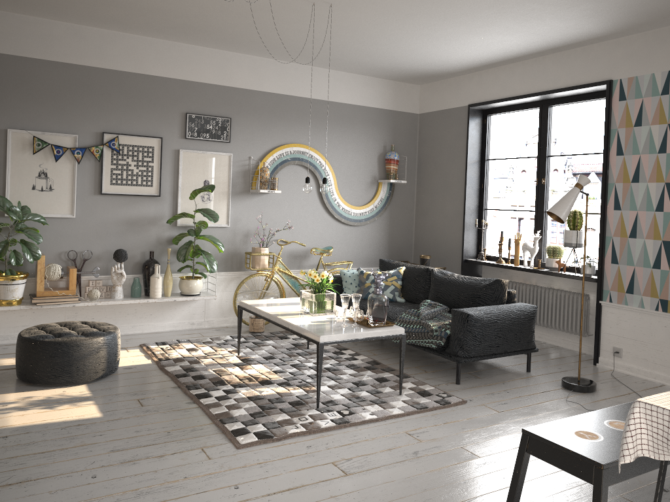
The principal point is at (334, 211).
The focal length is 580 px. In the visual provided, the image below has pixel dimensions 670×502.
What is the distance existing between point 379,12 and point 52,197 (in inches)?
135

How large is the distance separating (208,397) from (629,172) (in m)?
4.01

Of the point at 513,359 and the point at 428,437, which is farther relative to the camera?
the point at 513,359

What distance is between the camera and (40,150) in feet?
17.5

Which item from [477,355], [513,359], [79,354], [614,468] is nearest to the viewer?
[614,468]

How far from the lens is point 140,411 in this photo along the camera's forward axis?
3747 mm

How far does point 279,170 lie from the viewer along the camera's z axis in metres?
6.60

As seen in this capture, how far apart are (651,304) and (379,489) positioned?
130 inches

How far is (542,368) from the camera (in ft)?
16.8

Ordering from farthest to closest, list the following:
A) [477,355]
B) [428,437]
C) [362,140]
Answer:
[362,140] → [477,355] → [428,437]

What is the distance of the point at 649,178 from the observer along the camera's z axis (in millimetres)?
4982

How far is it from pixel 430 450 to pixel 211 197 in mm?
3771

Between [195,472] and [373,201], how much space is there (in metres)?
4.75

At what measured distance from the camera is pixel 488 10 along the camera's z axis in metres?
4.67

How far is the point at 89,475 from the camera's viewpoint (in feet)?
9.42

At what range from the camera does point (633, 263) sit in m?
5.08

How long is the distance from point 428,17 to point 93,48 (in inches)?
126

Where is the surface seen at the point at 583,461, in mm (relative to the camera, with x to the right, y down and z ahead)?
(966, 975, 2252)

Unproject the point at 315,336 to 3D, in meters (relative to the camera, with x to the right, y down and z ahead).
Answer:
(-0.13, 0.84, 3.91)

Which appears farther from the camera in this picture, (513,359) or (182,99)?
(182,99)

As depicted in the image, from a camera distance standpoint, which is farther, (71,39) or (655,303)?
(71,39)

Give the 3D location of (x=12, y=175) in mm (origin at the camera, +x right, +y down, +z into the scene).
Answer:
(-2920, -326, 5245)

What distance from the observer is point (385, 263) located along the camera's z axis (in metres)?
6.41
